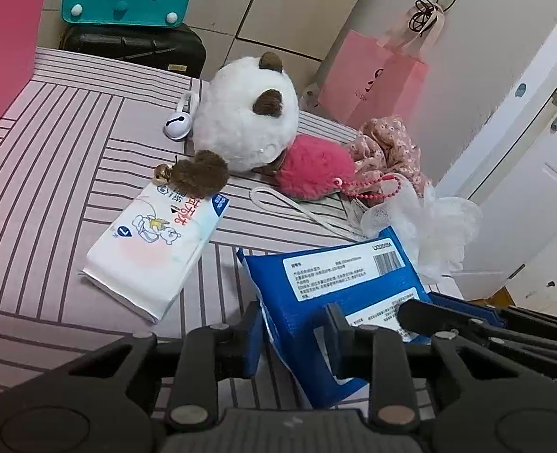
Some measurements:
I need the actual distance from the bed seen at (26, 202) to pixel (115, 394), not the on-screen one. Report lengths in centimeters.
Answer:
14.2 cm or so.
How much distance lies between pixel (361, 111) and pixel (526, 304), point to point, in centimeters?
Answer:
124.9 cm
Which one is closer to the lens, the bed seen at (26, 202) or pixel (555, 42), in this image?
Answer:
The nearer one is the bed seen at (26, 202).
